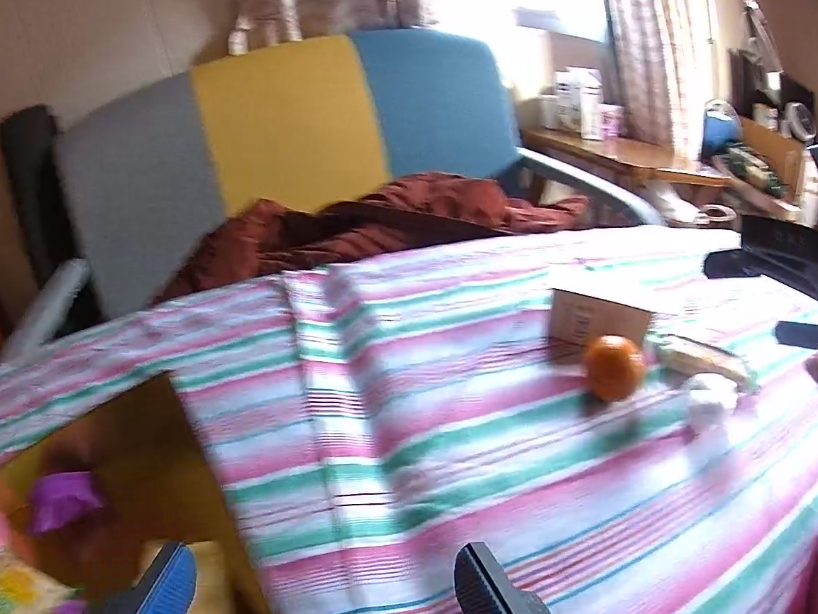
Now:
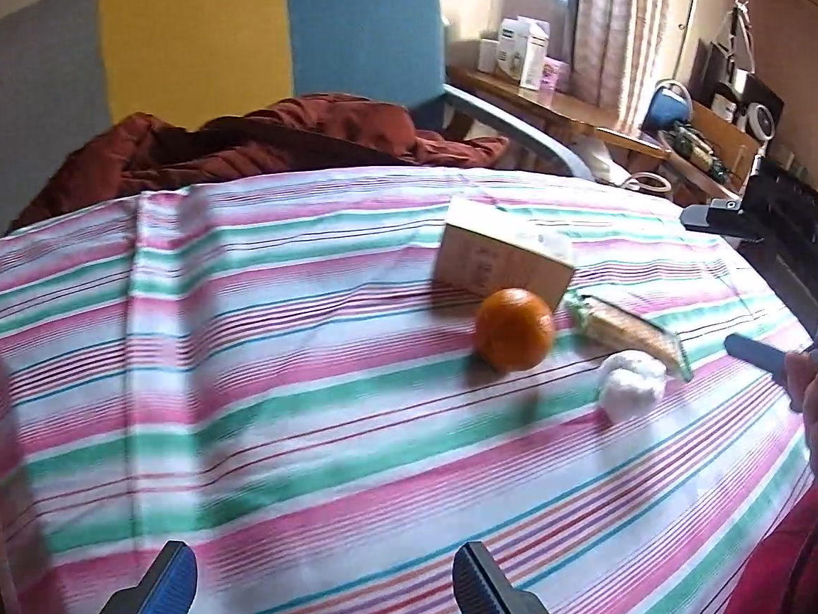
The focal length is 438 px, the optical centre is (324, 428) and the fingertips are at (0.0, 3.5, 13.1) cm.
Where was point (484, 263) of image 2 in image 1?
[582, 318]
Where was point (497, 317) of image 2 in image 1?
[598, 359]
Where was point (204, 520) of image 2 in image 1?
[398, 525]
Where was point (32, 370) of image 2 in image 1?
[220, 418]
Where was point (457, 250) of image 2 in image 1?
[561, 309]
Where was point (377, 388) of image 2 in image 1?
[518, 422]
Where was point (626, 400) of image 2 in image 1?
[705, 414]
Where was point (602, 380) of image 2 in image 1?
[685, 402]
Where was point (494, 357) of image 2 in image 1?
[600, 391]
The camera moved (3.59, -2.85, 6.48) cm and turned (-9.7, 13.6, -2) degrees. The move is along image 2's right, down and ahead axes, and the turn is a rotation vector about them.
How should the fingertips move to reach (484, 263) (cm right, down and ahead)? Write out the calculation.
Same point in image 1: (582, 318)
Lens distortion: too large to triangulate
Estimated depth ≈ 27.3 cm
Right of the camera ≈ 11.1 cm
Down from the camera ≈ -11.4 cm
Offset = (right, down, depth) − fingertips = (11.1, -11.4, 27.3) − (0.0, 3.5, 13.1) = (11.1, -14.9, 14.2) cm
Would closing now pinch that exact spot? no
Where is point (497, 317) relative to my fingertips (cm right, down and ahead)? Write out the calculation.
Same point in image 1: (598, 359)
Lens distortion: large, but it has little effect on this depth
Without the rotation = (598, 359) rotated by (9.7, -13.6, 2) degrees = (480, 299)
Parallax in y = 299 − 317 = -18 px
Pixels from centre = 299 − 428 = -129 px
Depth = (focal length × move down − pixels from centre × move ahead) ÷ parallax = (438 × (-2.85) − (-129) × 6.48) ÷ (-18) = (-1248.3 − (-835.92)) ÷ (-18) = -412.38 ÷ (-18) = 22.9 cm
Right of the camera ≈ 9.9 cm
Down from the camera ≈ -6.4 cm
Offset = (right, down, depth) − fingertips = (9.9, -6.4, 22.9) − (0.0, 3.5, 13.1) = (9.9, -9.9, 9.8) cm
Would closing now pinch that exact spot? no
